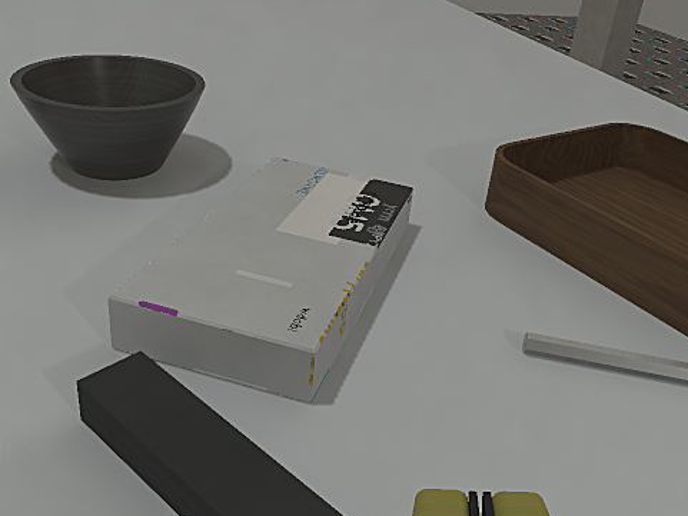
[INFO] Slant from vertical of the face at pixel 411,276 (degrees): 90°
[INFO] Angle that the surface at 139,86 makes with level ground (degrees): 65°
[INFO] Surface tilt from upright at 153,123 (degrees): 24°
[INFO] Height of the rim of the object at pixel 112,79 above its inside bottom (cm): 3.9 cm
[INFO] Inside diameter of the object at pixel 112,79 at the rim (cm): 7.5 cm
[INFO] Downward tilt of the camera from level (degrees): 31°
